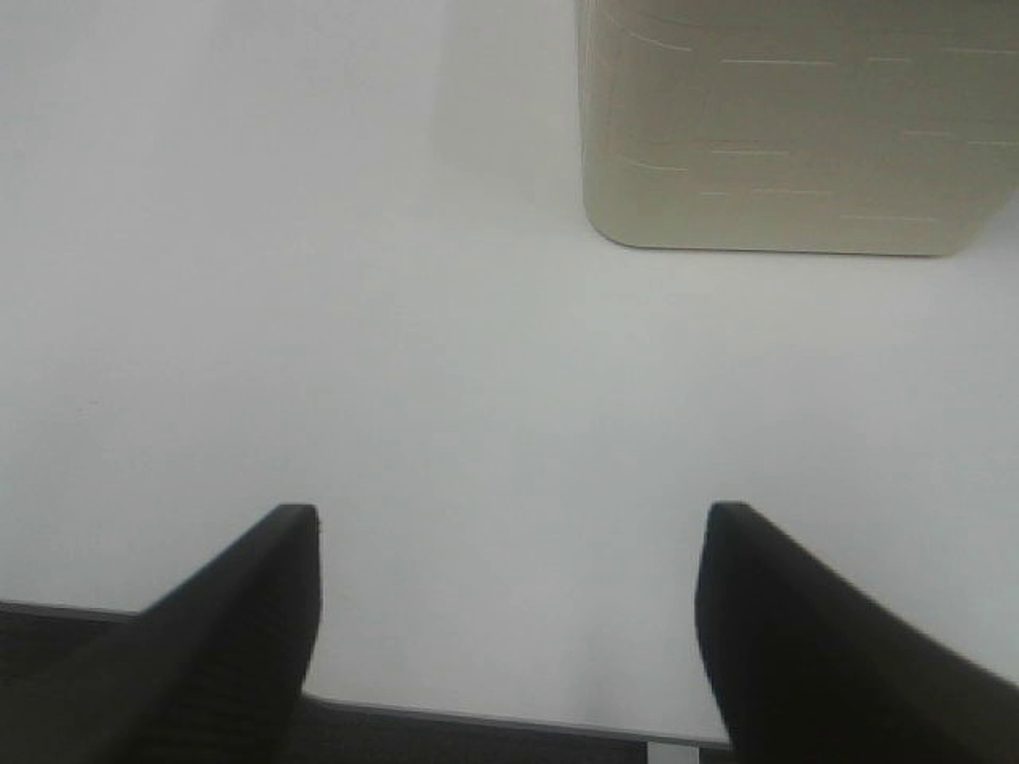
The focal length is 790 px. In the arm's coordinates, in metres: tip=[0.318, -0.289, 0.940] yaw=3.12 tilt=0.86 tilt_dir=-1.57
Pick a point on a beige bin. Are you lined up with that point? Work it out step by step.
Beige bin: pixel (793, 126)
Where the gripper would land if lowered vertically: (511, 696)
Error right in the image ≈ 0.119 m
Error up in the image ≈ 0.212 m
Image right, in the arm's axes = (cos(yaw), sin(yaw)) = (cos(3.12), sin(3.12)) = (-1.000, 0.022)
Image up, in the arm's axes = (-sin(yaw), cos(yaw)) = (-0.022, -1.000)
Move = error right × image right + error up × image up = 0.119 × (-1.000, 0.022) + 0.212 × (-0.022, -1.000) = (-0.124, -0.209) m
Target = tip + move = (0.318, -0.289) + (-0.124, -0.209) = (0.194, -0.498) m
Distance to move = √((-0.124)² + (-0.209)²) = 0.243 m
Lined up (within 0.02 m)? 0.243 ≥ 0.02, so no
